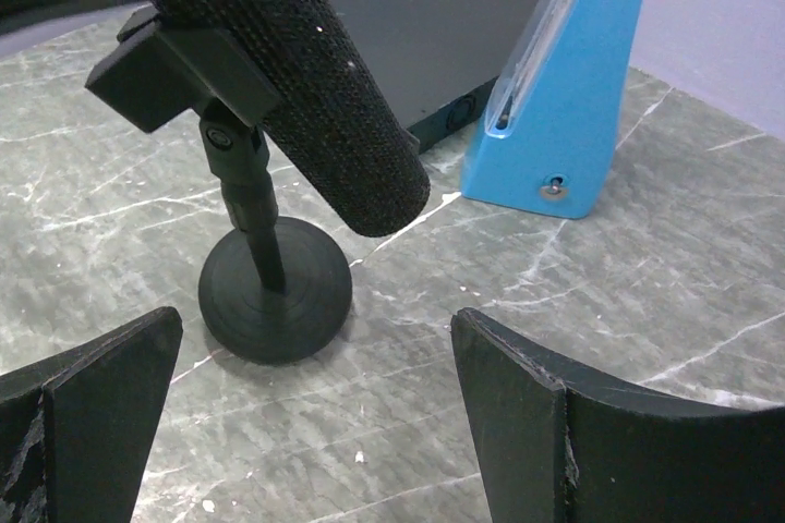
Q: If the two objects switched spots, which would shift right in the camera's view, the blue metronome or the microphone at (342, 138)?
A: the microphone
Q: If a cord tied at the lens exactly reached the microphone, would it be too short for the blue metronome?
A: yes
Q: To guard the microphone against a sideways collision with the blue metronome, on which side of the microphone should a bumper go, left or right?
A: right
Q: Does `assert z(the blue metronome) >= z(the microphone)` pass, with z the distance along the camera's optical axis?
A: yes
